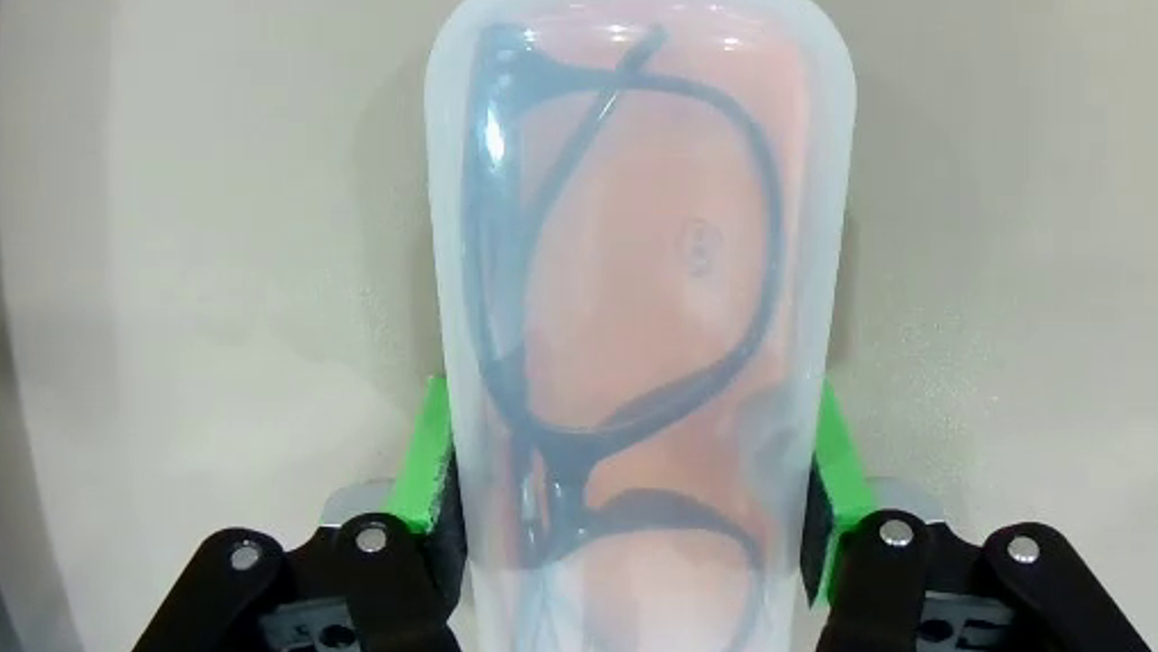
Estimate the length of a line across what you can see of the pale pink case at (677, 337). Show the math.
Real size: about 5.5 cm
Edge pixels: (445, 337), (828, 337)
Apparent size = 828 - 445 = 383 px
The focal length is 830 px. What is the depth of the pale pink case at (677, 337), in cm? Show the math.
Distance from the camera = focal length * real size / apparent size = 830 * 5.5 / 383 = 11.9 cm
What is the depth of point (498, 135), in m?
0.11
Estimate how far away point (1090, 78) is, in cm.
14.0
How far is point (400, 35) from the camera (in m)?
0.13
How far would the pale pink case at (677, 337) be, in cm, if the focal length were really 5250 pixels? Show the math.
Distance from the camera = focal length * real size / apparent size = 5250 * 5.5 / 383 = 75.4 cm
